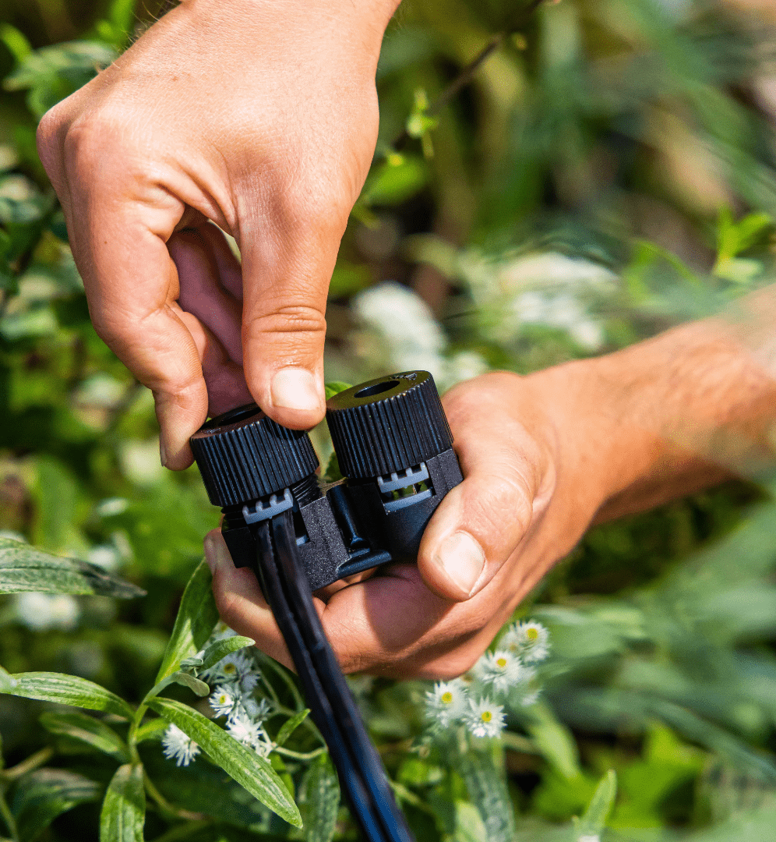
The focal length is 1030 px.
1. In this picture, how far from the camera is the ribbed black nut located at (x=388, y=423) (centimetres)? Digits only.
26.2
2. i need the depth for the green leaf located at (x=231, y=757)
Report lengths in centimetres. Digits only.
25.7
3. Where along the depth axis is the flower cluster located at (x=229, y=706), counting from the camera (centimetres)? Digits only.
27.7
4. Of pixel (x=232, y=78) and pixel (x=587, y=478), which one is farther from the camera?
pixel (x=587, y=478)
